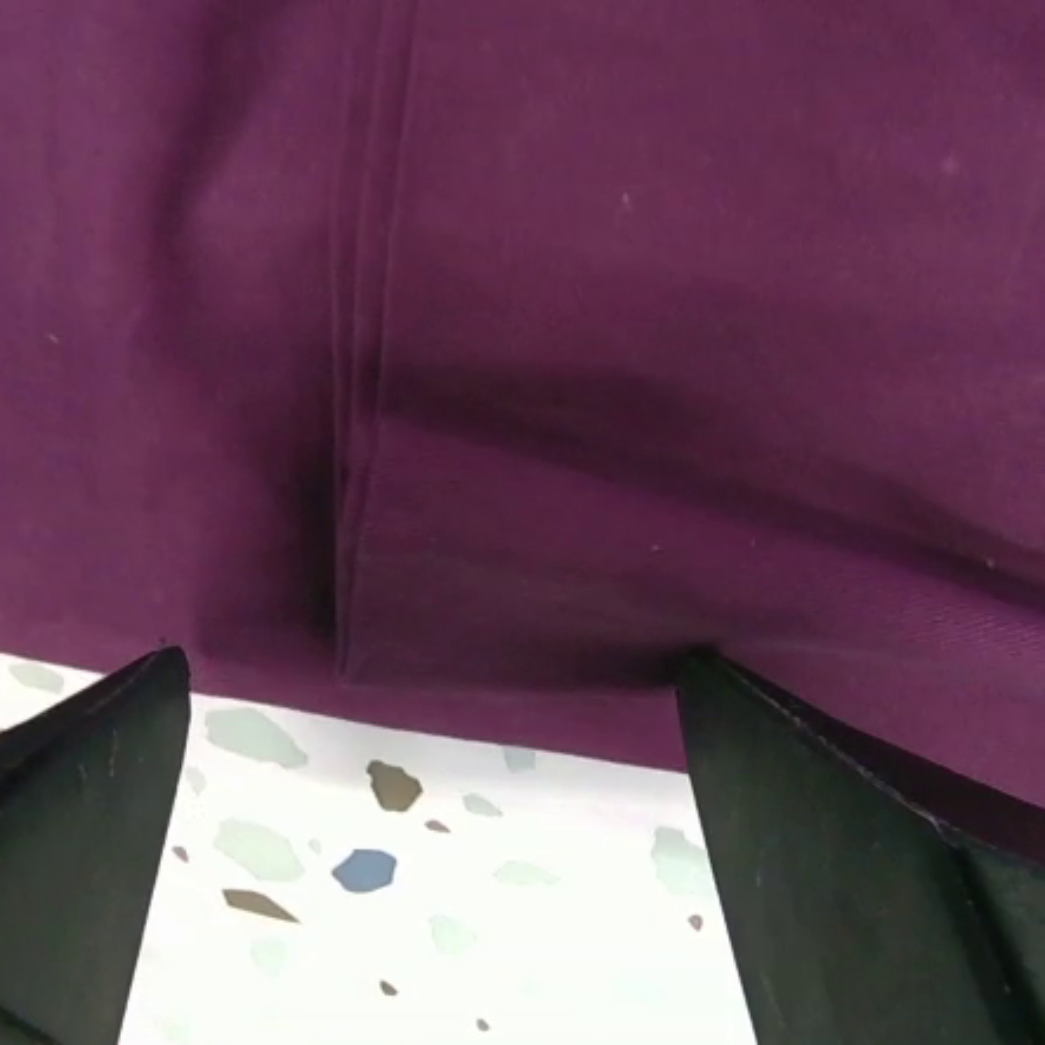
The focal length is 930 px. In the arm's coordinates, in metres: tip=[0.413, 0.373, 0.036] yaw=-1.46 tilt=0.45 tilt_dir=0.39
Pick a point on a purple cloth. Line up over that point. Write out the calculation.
Purple cloth: pixel (439, 352)
Going straight down, the gripper lands at: (440, 644)
Gap right in the image ≈ 0.001 m
Gap up in the image ≈ 0.050 m
Image right, in the arm's axes = (cos(yaw), sin(yaw)) = (cos(-1.46), sin(-1.46)) = (0.111, -0.994)
Image up, in the arm's axes = (-sin(yaw), cos(yaw)) = (0.994, 0.111)
Move = gap right × image right + gap up × image up = 0.001 × (0.111, -0.994) + 0.050 × (0.994, 0.111) = (0.050, 0.005) m
Goal = tip + move = (0.413, 0.373) + (0.050, 0.005) = (0.463, 0.378) m
Length of the move = √(0.050² + 0.005²) = 0.050 m
Lined up to begin with (within 0.02 m)? 0.050 ≥ 0.02, so no
